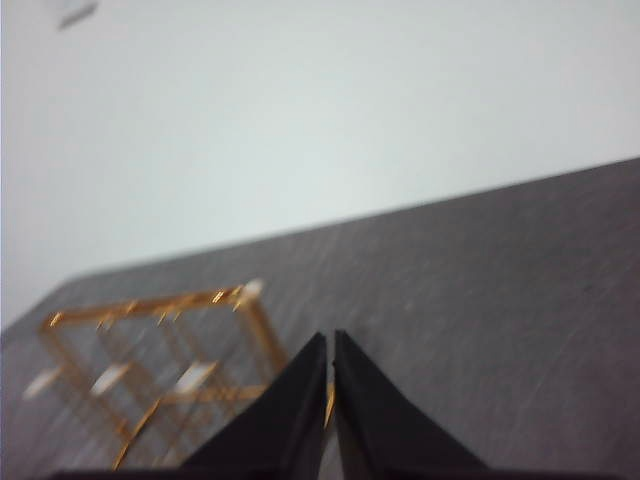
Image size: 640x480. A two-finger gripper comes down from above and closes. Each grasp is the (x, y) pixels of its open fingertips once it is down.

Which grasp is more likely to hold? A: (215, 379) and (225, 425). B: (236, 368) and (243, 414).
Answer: A

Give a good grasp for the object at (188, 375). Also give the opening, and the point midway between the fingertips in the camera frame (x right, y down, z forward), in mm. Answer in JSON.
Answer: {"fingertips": [[188, 409], [233, 402]], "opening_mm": 37, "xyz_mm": [-85, 122, 330]}

